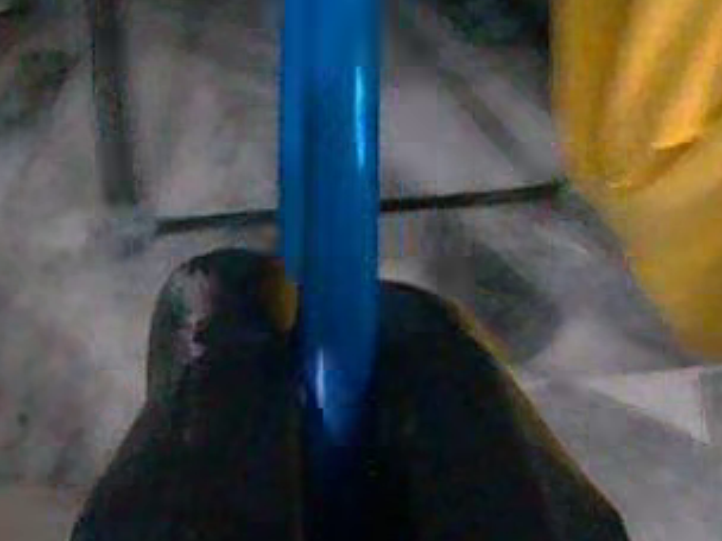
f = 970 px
From the lens, pixel 283,387 is about 7.0 cm away.
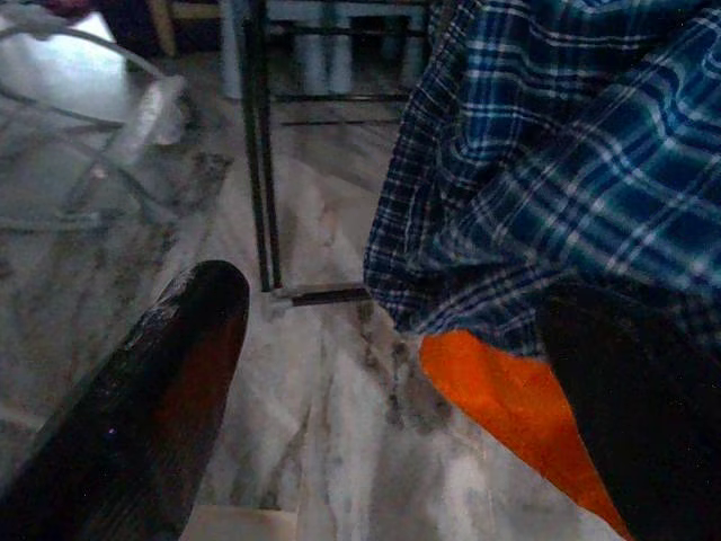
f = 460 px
From the lens, pixel 42,275 is about 83.5 cm away.
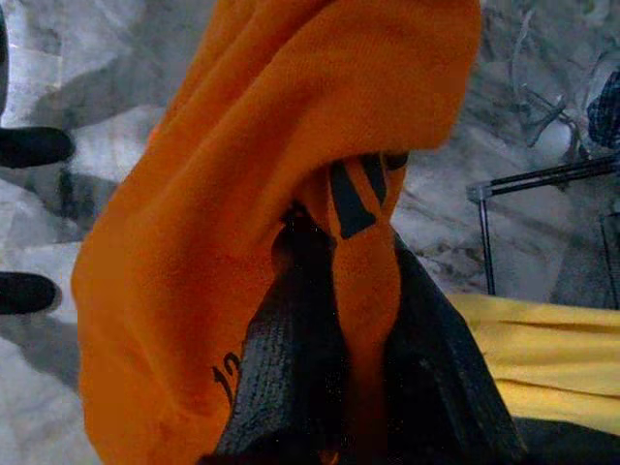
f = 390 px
From the lens, pixel 498,224 is about 112.9 cm away.
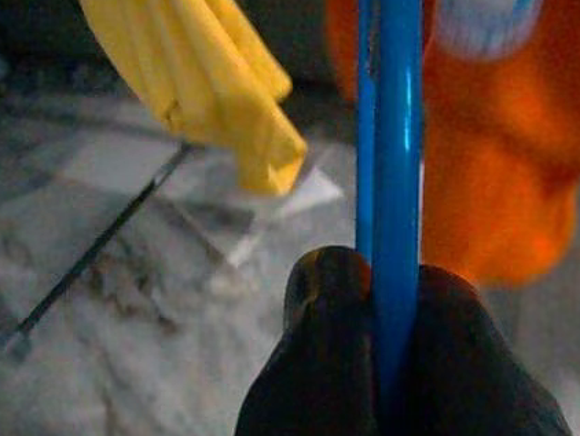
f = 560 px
From the lens, pixel 370,418 is about 5.9 cm away.
